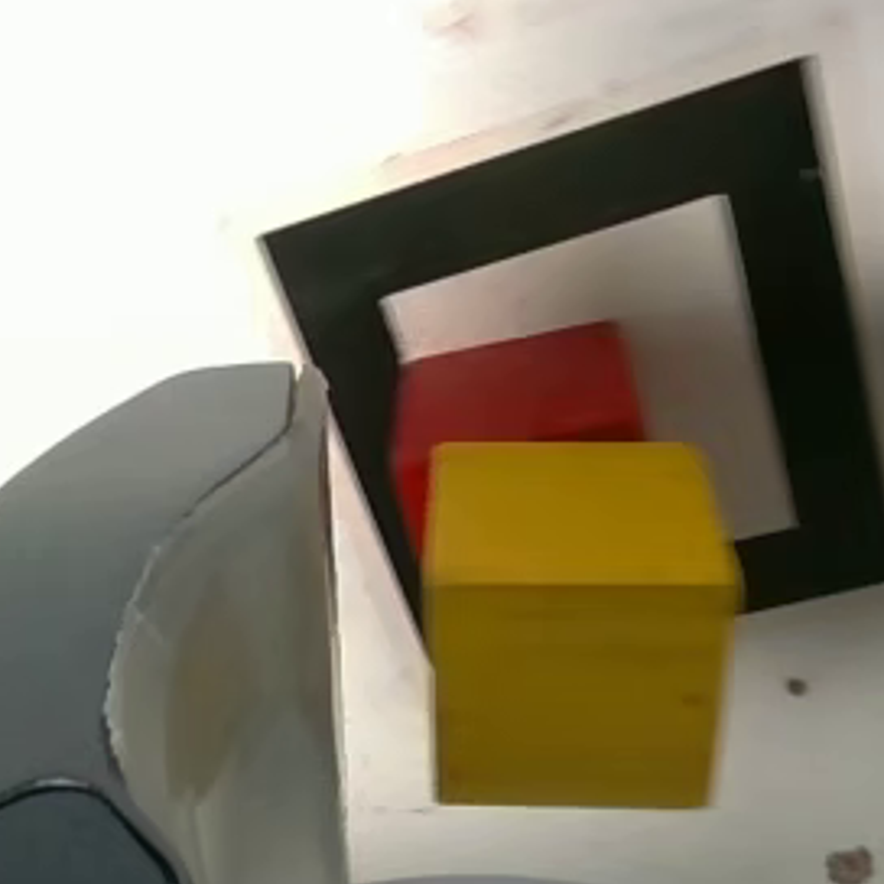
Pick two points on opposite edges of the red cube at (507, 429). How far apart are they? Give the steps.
Actual size ≈ 4.1 cm
Opposite edges: (391, 463), (635, 393)
Size in the image = √((635 − 391)² + (463 − 393)²) = 254 px
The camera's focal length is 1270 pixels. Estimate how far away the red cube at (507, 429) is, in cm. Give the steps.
Distance from the camera = focal length × actual size ÷ size in the image = 1270 × 4.1 ÷ 254 = 20.5 cm
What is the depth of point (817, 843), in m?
0.289
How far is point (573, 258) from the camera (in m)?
0.226
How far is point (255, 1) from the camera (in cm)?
21.0
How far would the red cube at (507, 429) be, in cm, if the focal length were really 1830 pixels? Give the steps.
Distance from the camera = focal length × actual size ÷ size in the image = 1830 × 4.1 ÷ 254 = 29.5 cm
